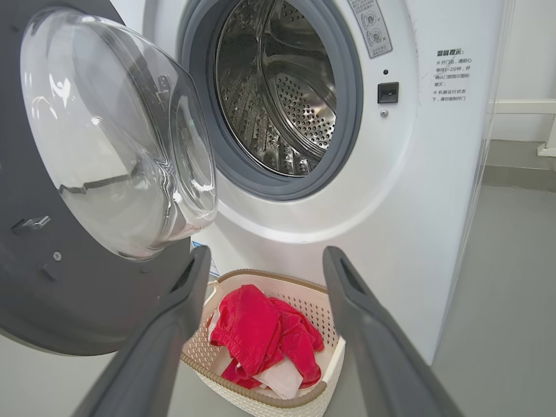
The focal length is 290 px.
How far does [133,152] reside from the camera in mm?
266

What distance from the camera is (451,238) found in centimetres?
35.2

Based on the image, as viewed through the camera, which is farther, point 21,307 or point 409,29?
point 409,29

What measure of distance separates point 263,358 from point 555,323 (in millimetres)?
545

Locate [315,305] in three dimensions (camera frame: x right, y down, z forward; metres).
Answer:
(0.070, 0.186, 0.551)

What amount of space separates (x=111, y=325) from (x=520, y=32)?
3.998 ft

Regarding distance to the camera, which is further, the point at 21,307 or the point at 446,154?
the point at 446,154

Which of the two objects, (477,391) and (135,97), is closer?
(135,97)

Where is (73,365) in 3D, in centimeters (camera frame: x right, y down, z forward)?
(-46.6, 36.1, 60.3)

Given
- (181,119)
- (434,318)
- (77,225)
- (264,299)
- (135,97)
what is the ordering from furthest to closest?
(264,299) → (434,318) → (181,119) → (135,97) → (77,225)

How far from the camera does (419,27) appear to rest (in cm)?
26.7

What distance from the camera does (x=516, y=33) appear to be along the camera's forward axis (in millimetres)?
839

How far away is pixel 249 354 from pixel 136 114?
0.379 m

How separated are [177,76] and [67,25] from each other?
130 mm

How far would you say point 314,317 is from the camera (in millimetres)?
559

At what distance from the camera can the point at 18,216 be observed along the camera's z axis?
17.2 centimetres

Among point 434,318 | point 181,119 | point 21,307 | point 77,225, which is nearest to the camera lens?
point 21,307

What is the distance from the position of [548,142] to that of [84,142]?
3.970 feet

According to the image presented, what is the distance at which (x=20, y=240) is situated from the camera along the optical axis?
0.560 ft

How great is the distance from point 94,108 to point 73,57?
0.151 ft

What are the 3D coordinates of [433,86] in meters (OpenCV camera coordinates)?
(0.151, -0.119, 0.284)

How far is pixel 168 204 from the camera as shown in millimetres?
300

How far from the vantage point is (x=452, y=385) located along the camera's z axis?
476 millimetres
